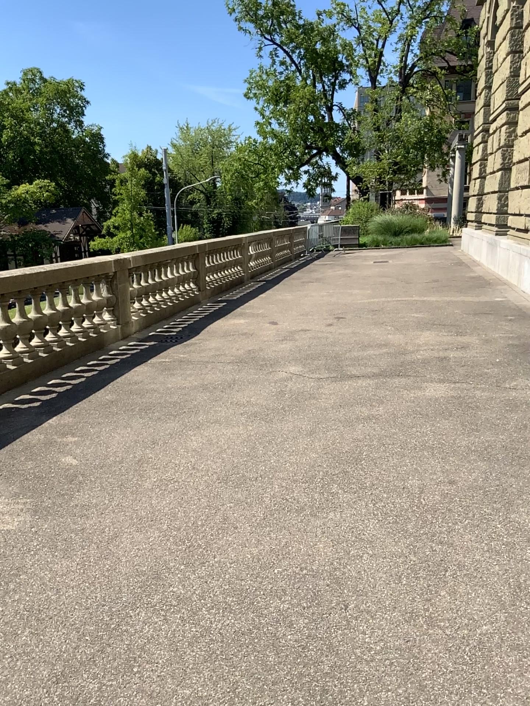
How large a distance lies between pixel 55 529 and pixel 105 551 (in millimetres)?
388

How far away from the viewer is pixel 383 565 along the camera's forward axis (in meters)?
2.49

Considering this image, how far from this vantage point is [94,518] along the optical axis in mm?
3012

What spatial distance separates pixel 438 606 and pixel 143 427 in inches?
103

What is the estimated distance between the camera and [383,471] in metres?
3.40

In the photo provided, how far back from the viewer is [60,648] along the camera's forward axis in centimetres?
210

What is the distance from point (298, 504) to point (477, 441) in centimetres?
139

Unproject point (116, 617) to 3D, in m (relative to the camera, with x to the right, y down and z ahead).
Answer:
(-0.57, 1.04, 2.25)

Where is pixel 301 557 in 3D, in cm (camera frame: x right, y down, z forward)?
(16, 93, 258)

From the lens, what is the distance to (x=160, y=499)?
318 cm

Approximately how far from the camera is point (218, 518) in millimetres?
2941

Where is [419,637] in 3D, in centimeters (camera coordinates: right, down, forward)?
(55, 103, 208)

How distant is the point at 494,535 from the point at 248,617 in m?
1.21

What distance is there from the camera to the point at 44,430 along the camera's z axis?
4457mm

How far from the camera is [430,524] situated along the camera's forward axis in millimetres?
2793

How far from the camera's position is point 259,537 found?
9.02 ft

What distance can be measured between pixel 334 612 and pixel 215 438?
1.92 m
